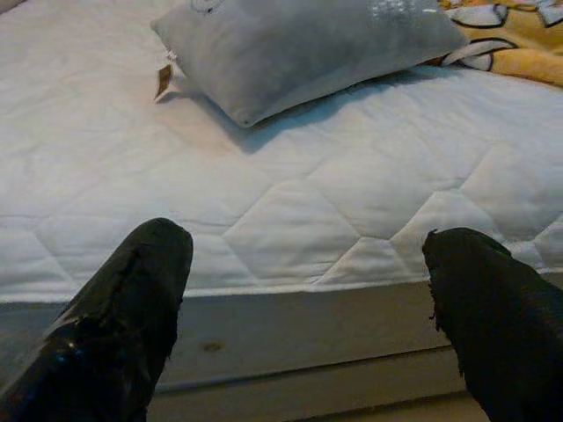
- point [442, 207]/the small tag near [164, 81] closer to camera: point [442, 207]
- point [435, 287]/point [249, 144] closer to camera: point [435, 287]
- point [88, 101]/point [125, 340] closer to camera: point [125, 340]
- point [155, 96]/point [199, 43] closer to camera: point [199, 43]
